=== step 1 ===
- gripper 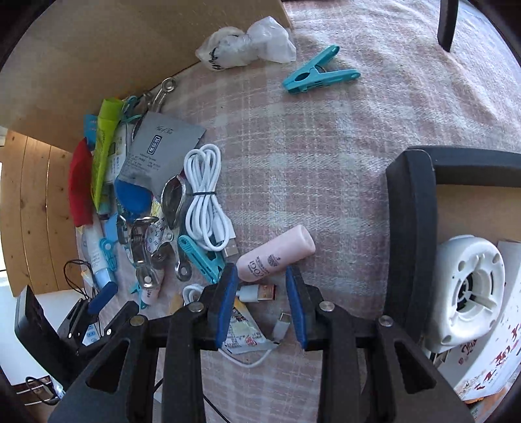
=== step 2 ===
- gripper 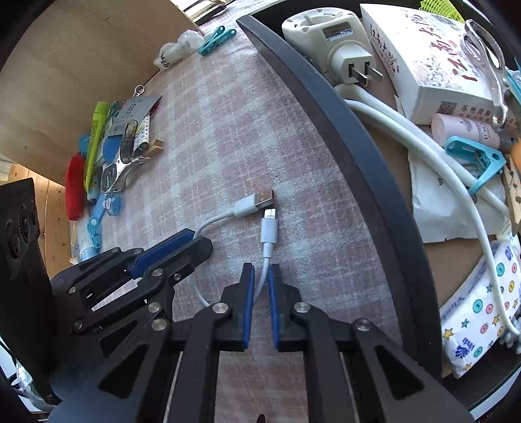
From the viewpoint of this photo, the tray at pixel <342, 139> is 7.2 cm away.
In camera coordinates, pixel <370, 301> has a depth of 10.1 cm.
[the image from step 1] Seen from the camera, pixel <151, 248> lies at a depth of 16.4 cm.
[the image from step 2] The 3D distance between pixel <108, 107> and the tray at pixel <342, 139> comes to 35.1 cm.
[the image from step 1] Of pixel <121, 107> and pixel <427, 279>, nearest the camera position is pixel <427, 279>.
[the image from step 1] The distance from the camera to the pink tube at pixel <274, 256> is 12.0 cm.
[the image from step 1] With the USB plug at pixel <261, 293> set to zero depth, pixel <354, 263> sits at -2.1 cm.
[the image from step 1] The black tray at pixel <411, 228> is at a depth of 6.9 cm.
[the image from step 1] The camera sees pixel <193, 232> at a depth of 14.0 cm.
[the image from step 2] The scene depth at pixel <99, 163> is 24.0 cm.
